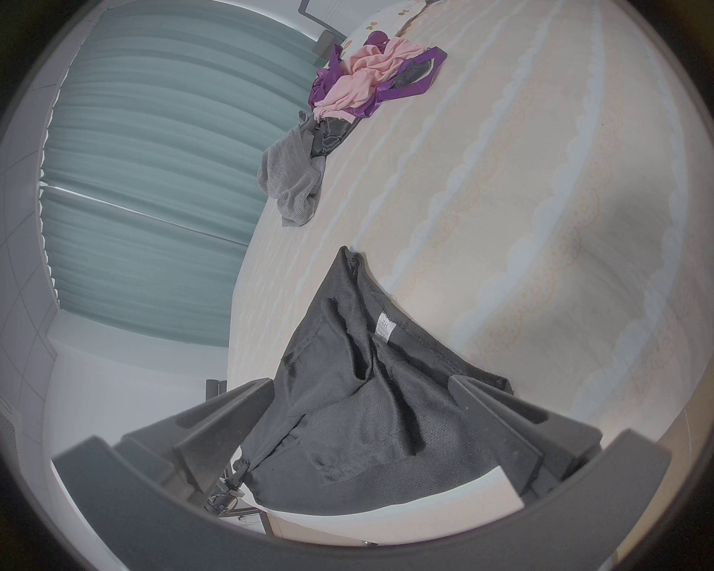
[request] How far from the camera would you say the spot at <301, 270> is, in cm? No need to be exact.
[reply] 32 centimetres.
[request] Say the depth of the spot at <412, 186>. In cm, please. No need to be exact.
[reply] 17 centimetres.
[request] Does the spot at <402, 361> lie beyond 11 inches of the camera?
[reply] Nope.
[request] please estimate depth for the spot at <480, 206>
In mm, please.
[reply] 115 millimetres.
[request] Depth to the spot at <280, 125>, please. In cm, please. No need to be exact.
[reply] 108 centimetres.
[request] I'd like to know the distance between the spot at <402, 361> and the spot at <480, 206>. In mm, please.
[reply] 122 millimetres.
